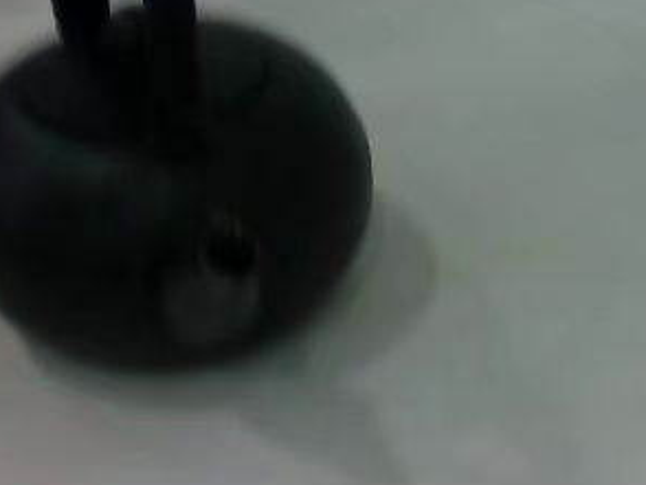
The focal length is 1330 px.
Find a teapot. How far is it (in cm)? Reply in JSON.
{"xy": [159, 202], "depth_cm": 35.4}
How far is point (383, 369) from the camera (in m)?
0.406
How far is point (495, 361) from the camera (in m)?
0.407
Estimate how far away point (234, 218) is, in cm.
36.0
